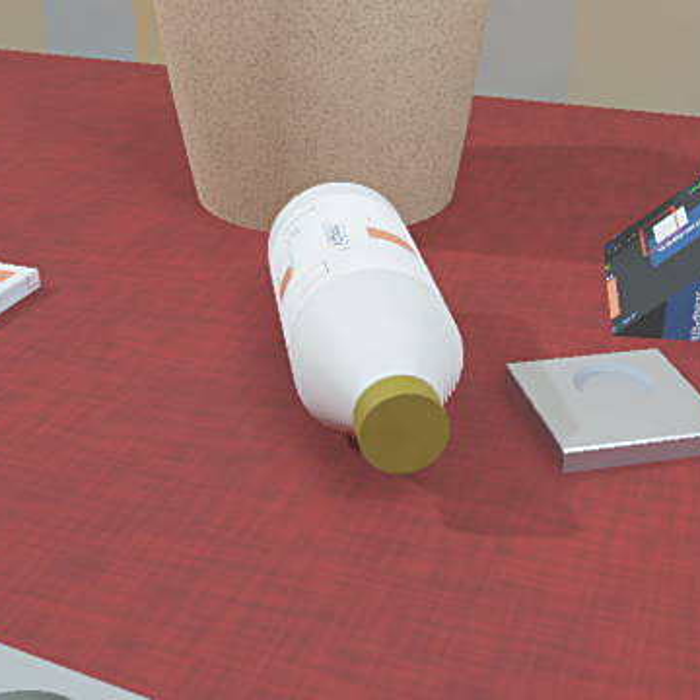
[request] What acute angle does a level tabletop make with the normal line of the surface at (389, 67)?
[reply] Around 7°.
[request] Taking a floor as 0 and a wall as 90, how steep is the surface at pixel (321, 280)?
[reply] Around 36°.
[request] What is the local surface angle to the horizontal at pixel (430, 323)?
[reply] Around 49°.
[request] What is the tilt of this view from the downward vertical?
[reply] Around 62°.
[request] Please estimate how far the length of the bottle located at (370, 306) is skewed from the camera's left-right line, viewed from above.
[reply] Around 82°.
